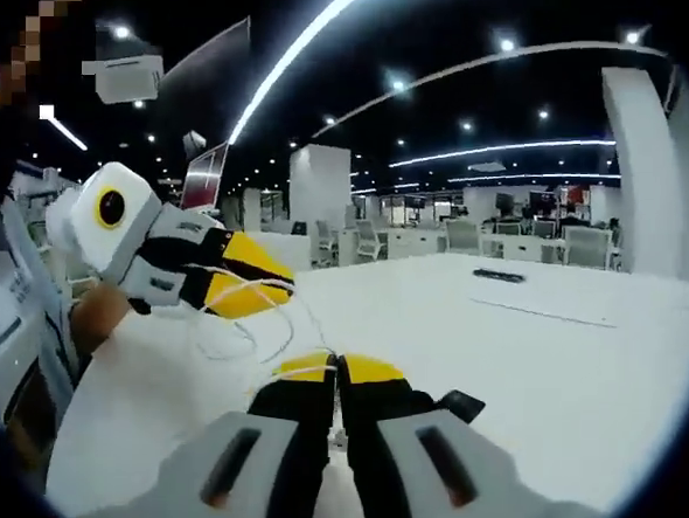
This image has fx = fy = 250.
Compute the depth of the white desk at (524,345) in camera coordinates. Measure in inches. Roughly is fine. Its depth is about 9 in.
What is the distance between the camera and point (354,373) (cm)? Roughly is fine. Somewhere near 9 cm.
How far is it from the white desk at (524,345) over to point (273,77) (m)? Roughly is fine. My estimate is 3.05 m.
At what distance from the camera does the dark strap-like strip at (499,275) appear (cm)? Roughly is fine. Its depth is about 57 cm.
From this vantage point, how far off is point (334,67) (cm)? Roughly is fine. Point (334,67) sits about 244 cm away.
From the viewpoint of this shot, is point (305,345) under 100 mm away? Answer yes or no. no
